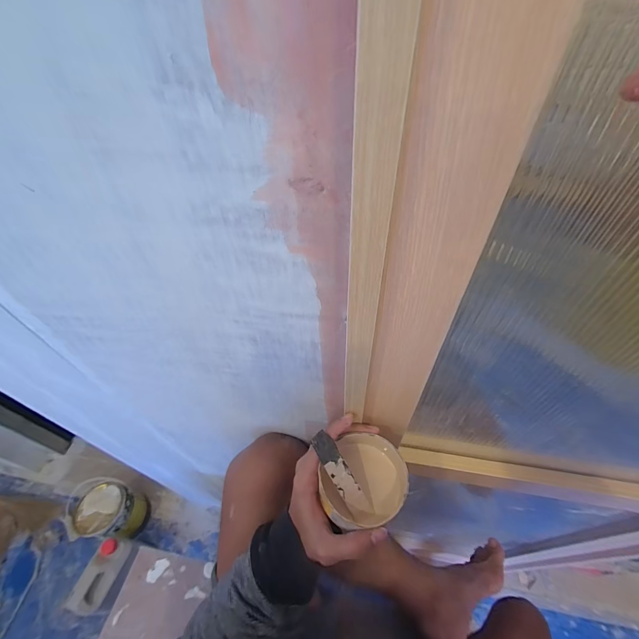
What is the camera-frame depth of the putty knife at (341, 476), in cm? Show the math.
Edges: (317, 432), (365, 511)
True span parallel to the image plane ≈ 9.1 cm
Span in the image = √((365 − 317)² + (511 − 432)²) = 92 px
Focal length ≈ 300 px
Distance from the camera = focal length × true span ÷ span in the image = 300 × 9.1 ÷ 92 = 29.7 cm
